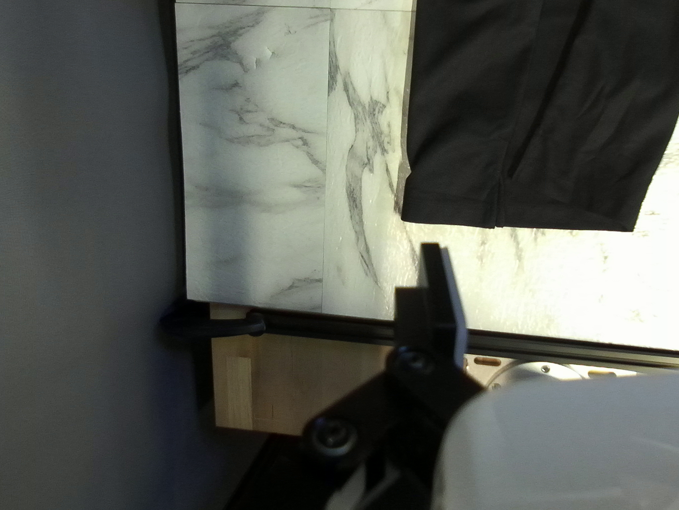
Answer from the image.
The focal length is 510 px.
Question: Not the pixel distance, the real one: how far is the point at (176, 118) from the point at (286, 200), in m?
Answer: ~0.142 meters

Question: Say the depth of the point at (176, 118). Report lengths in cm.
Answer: ~54.9 centimeters

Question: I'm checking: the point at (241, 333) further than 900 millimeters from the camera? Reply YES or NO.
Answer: NO

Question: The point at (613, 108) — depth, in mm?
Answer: ~451 millimeters

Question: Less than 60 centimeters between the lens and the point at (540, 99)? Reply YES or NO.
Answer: YES

